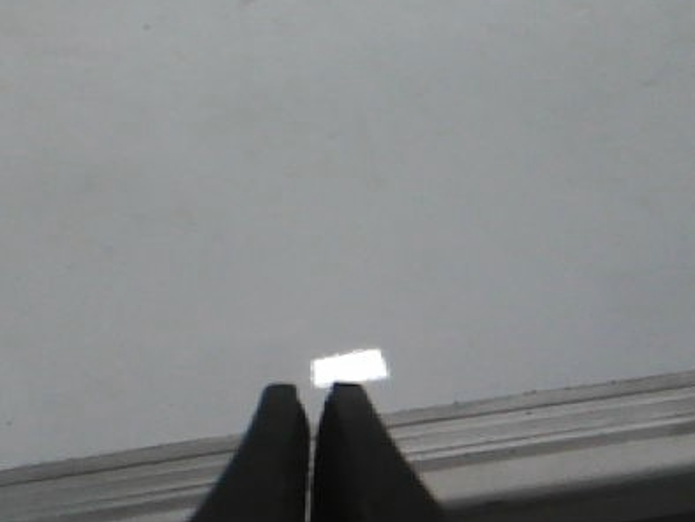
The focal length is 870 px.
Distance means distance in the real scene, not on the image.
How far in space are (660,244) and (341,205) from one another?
6.7 cm

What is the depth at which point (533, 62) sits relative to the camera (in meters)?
0.18

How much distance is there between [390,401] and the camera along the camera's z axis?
0.579 feet

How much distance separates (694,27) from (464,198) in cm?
6.4

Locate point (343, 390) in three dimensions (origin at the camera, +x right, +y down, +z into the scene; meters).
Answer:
(-0.001, 0.016, 0.112)

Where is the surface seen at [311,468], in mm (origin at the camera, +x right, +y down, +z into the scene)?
(-4, 23, 99)

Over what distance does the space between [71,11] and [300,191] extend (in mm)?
60

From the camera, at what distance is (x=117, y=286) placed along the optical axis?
17.2 centimetres

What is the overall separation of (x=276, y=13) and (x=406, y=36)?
2.8 centimetres

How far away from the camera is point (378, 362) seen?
177 millimetres

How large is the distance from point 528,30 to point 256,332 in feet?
0.28

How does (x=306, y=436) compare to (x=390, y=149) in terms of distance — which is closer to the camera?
(x=306, y=436)

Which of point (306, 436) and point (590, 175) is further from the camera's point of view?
point (590, 175)

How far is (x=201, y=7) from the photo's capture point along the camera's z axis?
0.18 m

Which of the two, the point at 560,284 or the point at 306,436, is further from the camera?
the point at 560,284

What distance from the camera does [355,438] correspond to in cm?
9.8

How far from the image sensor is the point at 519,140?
183mm

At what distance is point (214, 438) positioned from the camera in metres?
0.17

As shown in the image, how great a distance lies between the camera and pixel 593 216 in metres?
0.18

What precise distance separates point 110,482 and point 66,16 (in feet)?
0.30

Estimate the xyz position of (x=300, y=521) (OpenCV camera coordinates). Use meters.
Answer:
(-0.004, 0.025, 0.085)
